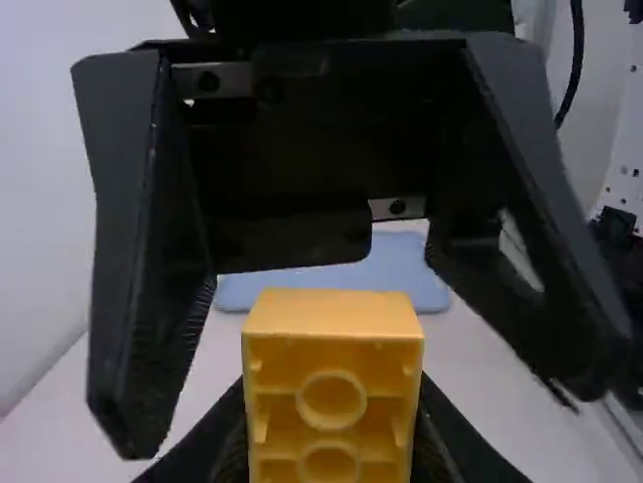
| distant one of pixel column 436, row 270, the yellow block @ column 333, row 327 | Pixel column 436, row 270 |
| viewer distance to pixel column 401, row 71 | 102 mm |
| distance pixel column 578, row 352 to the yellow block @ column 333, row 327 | 41 mm |
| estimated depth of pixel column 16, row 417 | 453 mm |
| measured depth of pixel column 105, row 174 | 68 mm |
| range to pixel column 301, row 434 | 77 mm |
